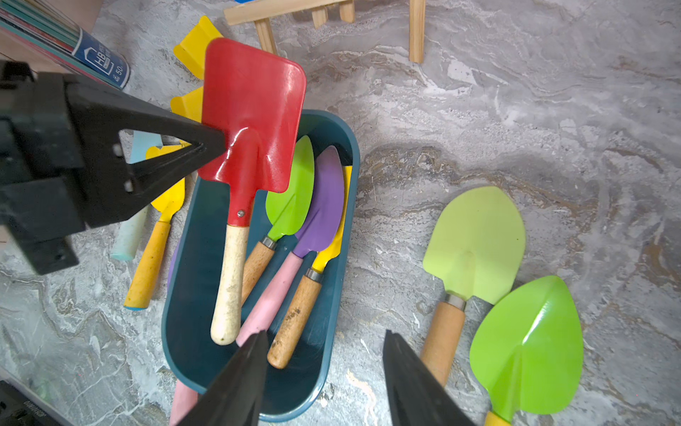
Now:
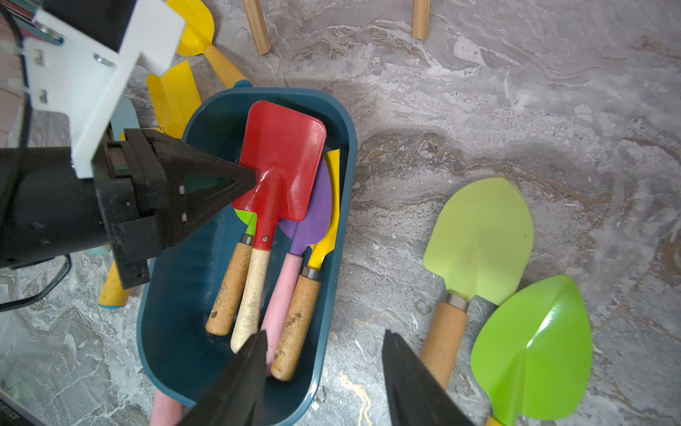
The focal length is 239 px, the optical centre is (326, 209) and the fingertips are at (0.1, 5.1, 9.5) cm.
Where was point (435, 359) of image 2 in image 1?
[435, 354]
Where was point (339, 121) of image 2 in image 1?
[344, 138]
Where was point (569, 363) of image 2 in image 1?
[562, 358]
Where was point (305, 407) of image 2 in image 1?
[310, 401]
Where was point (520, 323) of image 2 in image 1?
[515, 320]
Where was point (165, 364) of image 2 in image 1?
[188, 358]
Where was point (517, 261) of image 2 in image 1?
[510, 262]
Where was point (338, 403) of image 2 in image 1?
[345, 399]
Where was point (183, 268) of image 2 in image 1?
[200, 272]
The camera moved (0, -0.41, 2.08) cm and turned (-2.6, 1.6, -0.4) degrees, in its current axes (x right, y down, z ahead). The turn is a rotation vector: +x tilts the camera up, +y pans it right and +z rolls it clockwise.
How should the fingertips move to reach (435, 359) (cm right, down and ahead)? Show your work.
In image 1: (435, 354)
Lens distortion: small
With the camera's turn undone = (435, 354) rotated by (2.6, -1.6, 0.4) degrees = (423, 339)
Shift in y = 339 - 359 = -20 px
Pixels from centre = 339 - 209 = 130 px
Depth = (focal length * move down - pixels from centre * move ahead) / shift = (239 * (-0.41) - 130 * 2.08) / (-20) = (-97.99 - 270.4) / (-20) = -368.39 / (-20) = 18.4 cm
Right of the camera ≈ 8.4 cm
Down from the camera ≈ 10.8 cm
From the fingertips = (right, down, depth) - fingertips = (8.4, 10.8, 18.4) - (0.1, 5.1, 9.5) = (8.3, 5.7, 8.9) cm
Between the fingers? no
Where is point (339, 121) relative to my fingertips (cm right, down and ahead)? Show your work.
In image 1: (344, 138)
Lens distortion: small
With the camera's turn undone = (344, 138) rotated by (2.6, -1.6, 0.4) degrees = (338, 126)
Shift in y = 126 - 121 = 5 px, too small to triangulate
Depth by eye ≈ 20.1 cm
Right of the camera ≈ 1.1 cm
Down from the camera ≈ -6.9 cm
From the fingertips = (right, down, depth) - fingertips = (1.1, -6.9, 20.1) - (0.1, 5.1, 9.5) = (1.0, -12.0, 10.6) cm
Between the fingers? no
